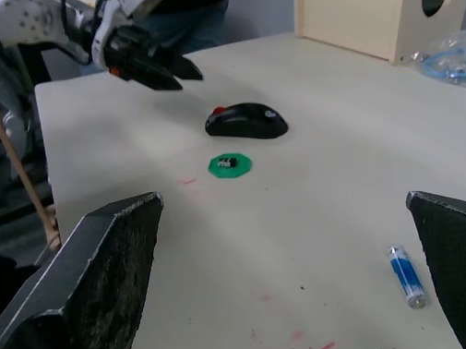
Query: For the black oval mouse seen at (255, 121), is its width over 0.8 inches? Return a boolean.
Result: true
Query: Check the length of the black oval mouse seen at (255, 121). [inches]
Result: around 3.9 inches
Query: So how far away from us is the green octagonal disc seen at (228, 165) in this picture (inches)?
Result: around 15.4 inches
